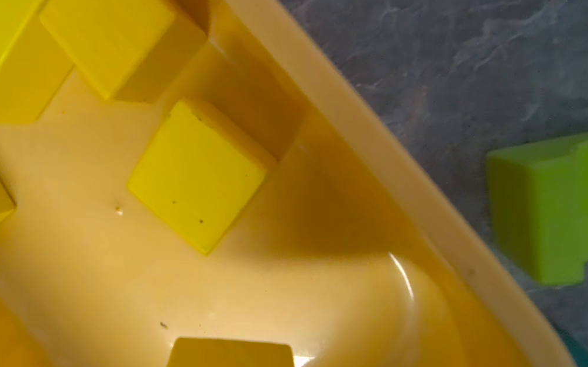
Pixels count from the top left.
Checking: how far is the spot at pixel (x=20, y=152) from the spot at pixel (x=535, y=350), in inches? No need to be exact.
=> 6
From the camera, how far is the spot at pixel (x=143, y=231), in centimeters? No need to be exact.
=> 14
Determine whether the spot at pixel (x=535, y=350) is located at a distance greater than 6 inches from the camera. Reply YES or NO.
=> NO
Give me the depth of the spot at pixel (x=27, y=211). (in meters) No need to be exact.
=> 0.14
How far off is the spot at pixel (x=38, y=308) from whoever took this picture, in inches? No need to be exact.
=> 6
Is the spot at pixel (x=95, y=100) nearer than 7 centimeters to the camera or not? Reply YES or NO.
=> NO
